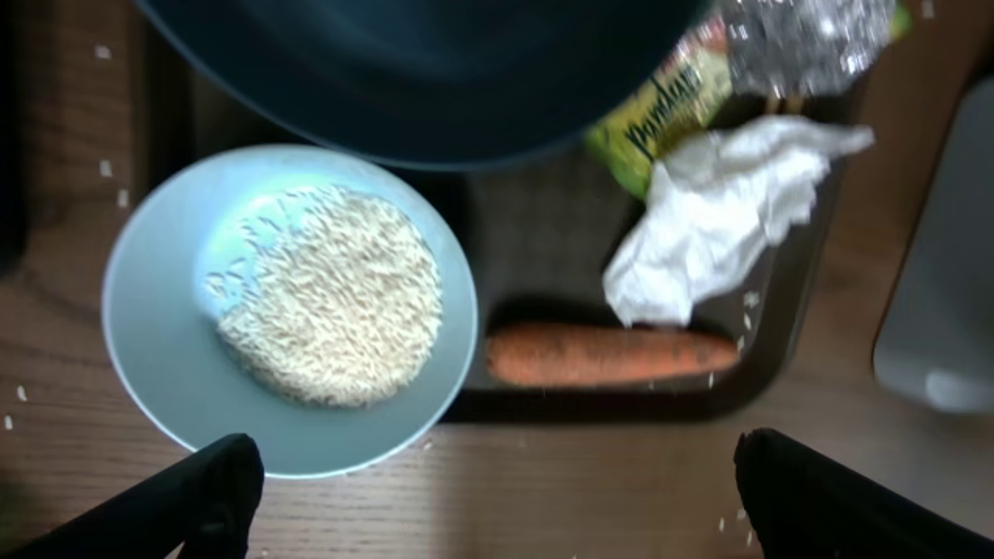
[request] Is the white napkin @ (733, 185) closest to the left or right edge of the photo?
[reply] right
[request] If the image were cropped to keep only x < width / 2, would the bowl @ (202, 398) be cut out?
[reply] no
